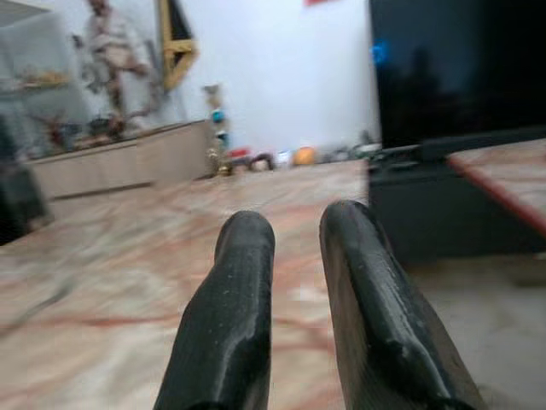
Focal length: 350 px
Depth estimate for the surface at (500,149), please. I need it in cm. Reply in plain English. The surface at (500,149) sits 84.4 cm from the camera.
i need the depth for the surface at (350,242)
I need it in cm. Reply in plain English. From where the picture was taken, the surface at (350,242) is about 8.0 cm away.
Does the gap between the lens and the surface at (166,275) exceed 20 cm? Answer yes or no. Yes.
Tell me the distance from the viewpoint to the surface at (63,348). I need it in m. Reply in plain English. The surface at (63,348) has a depth from the camera of 0.381 m.
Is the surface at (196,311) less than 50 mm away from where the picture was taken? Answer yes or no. No.
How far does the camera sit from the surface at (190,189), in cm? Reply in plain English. In this image, the depth of the surface at (190,189) is roughly 102.3 cm.
